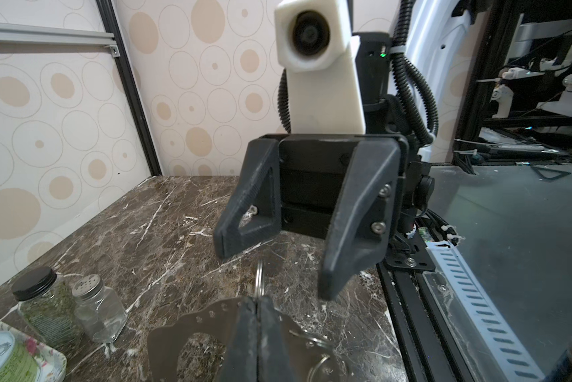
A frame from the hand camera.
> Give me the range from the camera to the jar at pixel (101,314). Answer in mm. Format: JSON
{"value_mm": 298}
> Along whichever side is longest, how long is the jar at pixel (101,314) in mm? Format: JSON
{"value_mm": 93}
